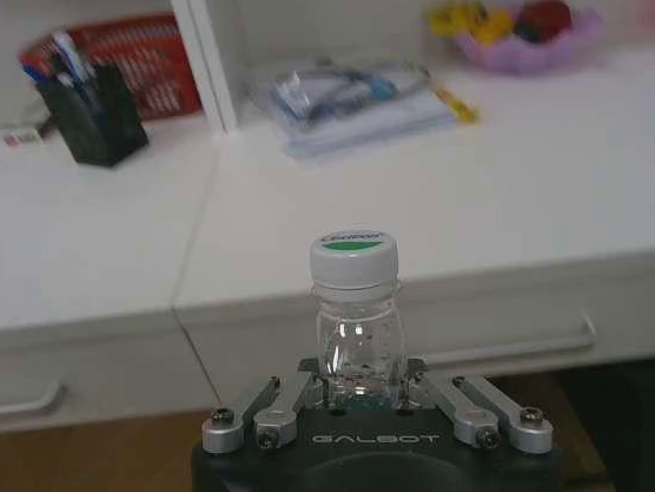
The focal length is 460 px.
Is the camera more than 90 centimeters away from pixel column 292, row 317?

no

